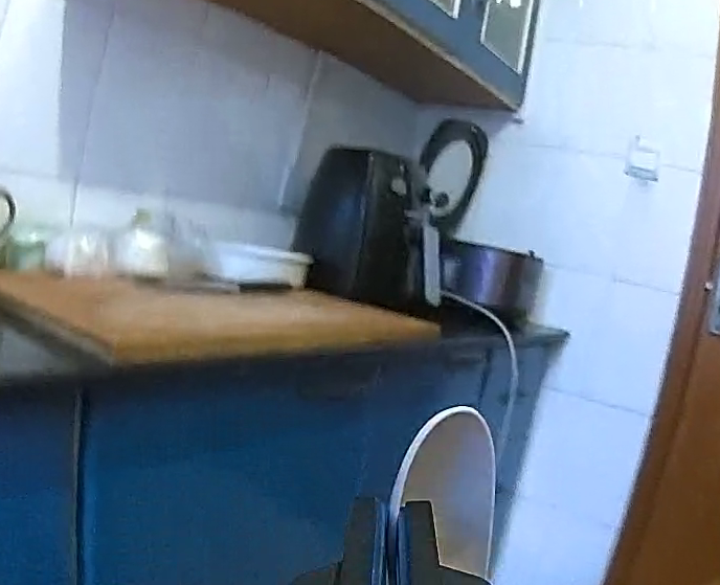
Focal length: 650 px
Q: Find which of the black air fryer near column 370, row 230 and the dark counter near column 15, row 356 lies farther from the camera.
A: The black air fryer.
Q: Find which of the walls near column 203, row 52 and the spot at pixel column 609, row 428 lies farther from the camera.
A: The spot at pixel column 609, row 428.
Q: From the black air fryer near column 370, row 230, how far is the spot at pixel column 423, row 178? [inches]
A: 6.5 inches.
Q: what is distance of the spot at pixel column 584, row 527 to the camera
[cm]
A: 146.5 centimetres.
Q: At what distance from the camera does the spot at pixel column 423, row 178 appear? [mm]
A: 1227 millimetres.
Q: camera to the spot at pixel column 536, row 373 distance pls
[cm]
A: 149.3 centimetres.
